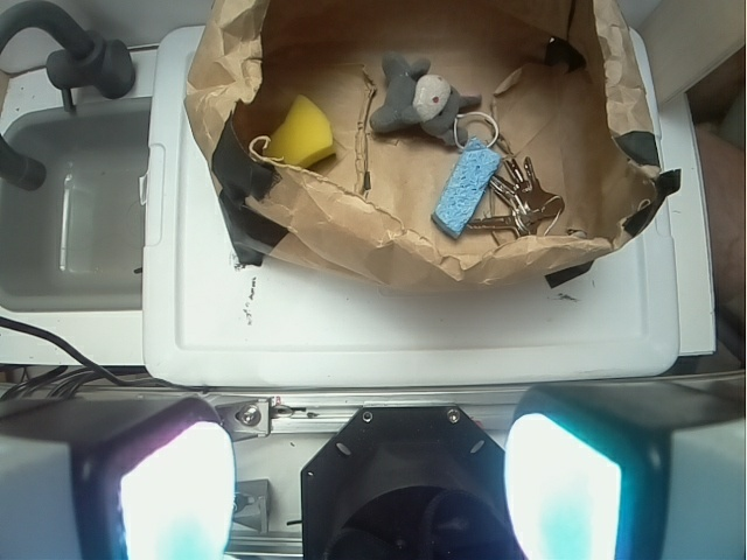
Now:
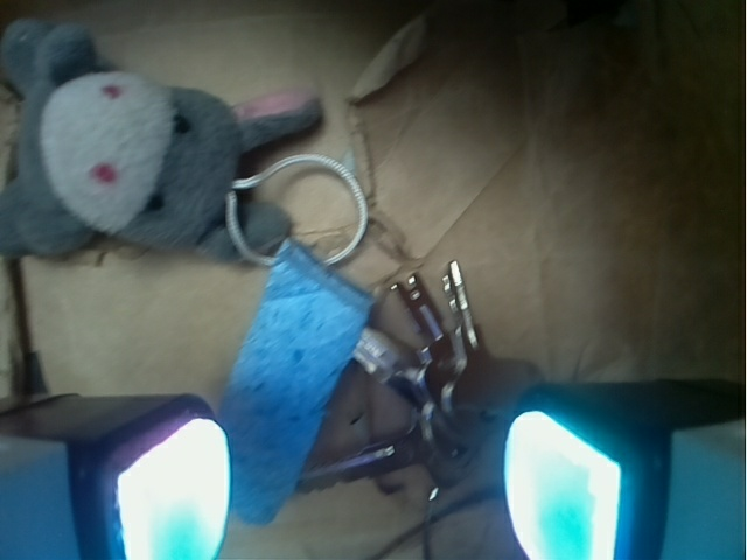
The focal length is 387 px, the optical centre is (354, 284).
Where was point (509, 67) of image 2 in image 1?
[550, 88]
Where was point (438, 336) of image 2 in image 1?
[521, 180]
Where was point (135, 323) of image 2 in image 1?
[407, 166]
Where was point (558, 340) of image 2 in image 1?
[570, 189]
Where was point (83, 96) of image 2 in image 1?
[432, 78]
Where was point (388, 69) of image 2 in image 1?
[508, 84]
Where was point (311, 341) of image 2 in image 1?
[481, 163]
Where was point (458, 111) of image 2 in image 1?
[531, 103]
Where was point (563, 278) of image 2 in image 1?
[571, 164]
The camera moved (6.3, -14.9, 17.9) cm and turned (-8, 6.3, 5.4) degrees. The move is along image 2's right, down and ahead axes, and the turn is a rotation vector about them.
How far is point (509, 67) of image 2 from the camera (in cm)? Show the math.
Same point in image 1: (550, 88)
Lens distortion: too large to triangulate
Depth by eye: about 11.1 cm
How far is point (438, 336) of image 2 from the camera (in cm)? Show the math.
Same point in image 1: (521, 180)
Lens distortion: small
With the camera's turn undone = (521, 180) rotated by (8, -6.3, -5.4) degrees = (467, 111)
Shift in y = 111 - 336 = -225 px
Pixels from centre = 111 - 284 = -173 px
Depth = (focal length * move down - pixels from centre * move ahead) / shift = (387 * (-14.9) - (-173) * 17.9) / (-225) = (-5766.3 - (-3096.7)) / (-225) = -2669.6 / (-225) = 11.9 cm
